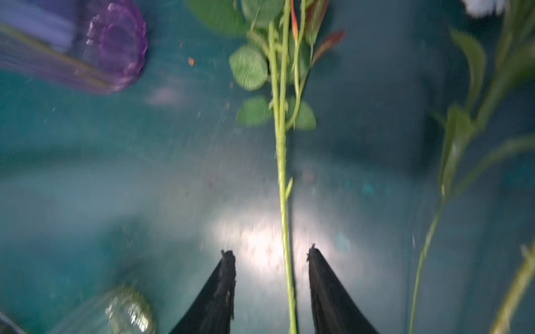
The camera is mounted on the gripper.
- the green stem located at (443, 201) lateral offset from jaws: 11.9 cm to the right
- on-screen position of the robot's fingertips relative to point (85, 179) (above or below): below
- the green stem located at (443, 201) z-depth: 12.7 cm
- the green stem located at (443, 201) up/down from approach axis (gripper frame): 0.7 cm up
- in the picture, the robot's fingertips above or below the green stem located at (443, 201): below
